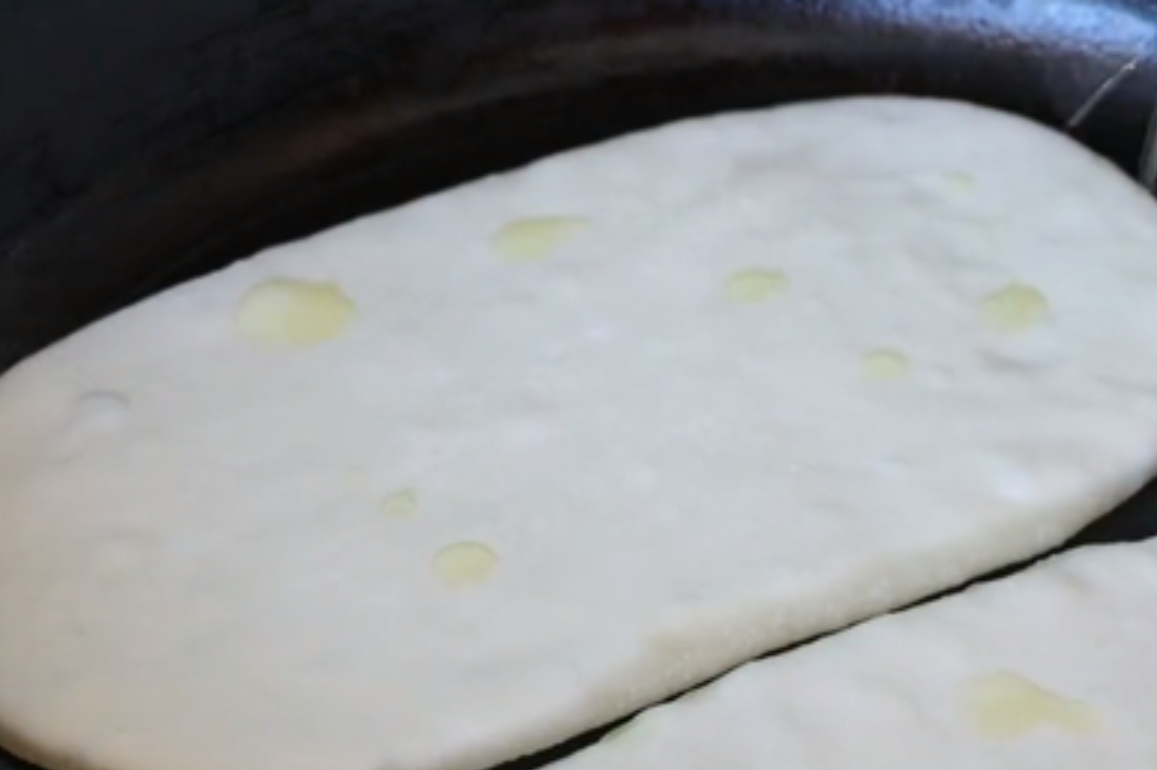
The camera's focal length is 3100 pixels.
Operator: Measure longest side of the oil droplet on dough near (1023, 708). (in inches) Format: JSON
Robot: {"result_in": 0.7}
